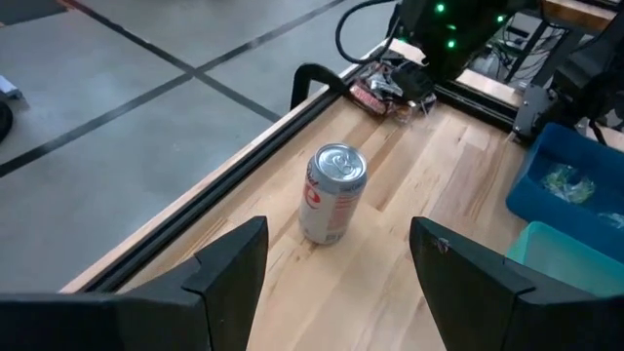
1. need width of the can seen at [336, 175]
It's about 6.1 centimetres across.
